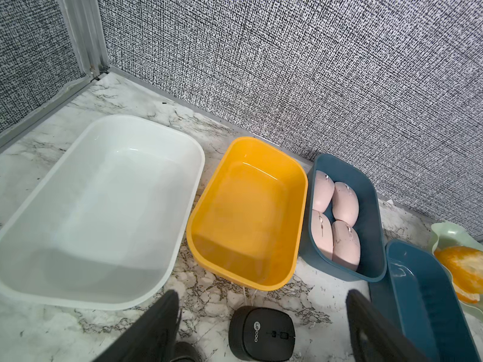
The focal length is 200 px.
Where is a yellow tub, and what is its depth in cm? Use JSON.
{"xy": [245, 221], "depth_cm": 36.1}
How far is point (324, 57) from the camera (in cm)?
38.4
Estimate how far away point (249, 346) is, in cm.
24.8
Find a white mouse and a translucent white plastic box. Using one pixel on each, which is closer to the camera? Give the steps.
White mouse: pixel (346, 202), depth: about 43.5 cm
Translucent white plastic box: pixel (84, 249), depth: about 25.9 cm
Depths: 25.9 < 43.5
Closer to the camera: translucent white plastic box
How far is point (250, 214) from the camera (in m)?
0.37
